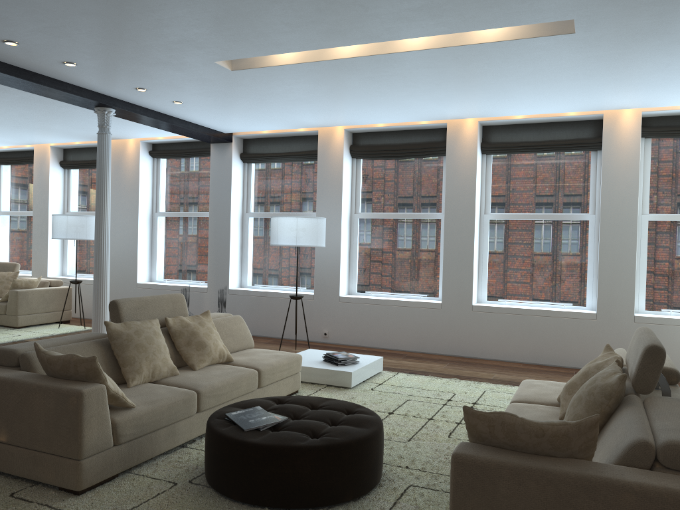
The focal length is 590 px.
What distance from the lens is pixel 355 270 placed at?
846 centimetres

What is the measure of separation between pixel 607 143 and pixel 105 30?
5446mm

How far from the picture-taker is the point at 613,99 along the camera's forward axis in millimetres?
6197

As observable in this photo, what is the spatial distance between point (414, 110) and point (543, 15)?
2954 millimetres

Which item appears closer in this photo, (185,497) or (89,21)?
(185,497)

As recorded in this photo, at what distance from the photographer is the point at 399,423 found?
15.0 ft

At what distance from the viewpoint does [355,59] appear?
5084mm

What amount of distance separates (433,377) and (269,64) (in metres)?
3.53

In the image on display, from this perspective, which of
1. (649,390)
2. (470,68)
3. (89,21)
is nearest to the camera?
(649,390)

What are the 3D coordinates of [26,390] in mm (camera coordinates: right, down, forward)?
(-1730, 747, 3254)

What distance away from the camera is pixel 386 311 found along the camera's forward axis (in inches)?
312

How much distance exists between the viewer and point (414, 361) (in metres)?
7.15

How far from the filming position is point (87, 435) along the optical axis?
3141 mm

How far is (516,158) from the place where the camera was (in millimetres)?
7608

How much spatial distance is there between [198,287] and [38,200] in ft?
12.5

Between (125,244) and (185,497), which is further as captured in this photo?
(125,244)

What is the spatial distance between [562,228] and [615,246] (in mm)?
718

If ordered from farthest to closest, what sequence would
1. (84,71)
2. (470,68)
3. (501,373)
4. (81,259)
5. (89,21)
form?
(81,259) > (501,373) > (84,71) > (470,68) > (89,21)

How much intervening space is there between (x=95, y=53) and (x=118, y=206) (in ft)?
16.5

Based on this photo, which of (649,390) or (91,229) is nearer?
(649,390)

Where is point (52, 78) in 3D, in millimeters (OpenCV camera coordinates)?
(-2905, -1786, 5943)

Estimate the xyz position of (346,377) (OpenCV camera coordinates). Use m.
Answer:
(0.06, 1.17, 5.62)

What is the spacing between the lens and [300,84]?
233 inches
